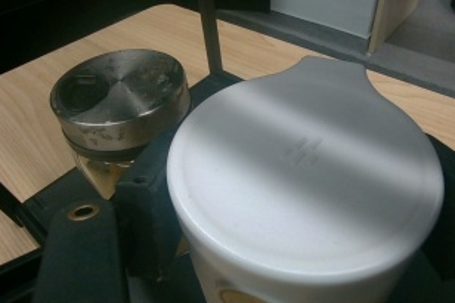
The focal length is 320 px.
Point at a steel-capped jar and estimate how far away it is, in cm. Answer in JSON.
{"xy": [120, 99], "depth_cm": 12.8}
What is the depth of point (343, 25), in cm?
158.5
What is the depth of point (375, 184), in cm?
6.3
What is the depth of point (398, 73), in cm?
146.5
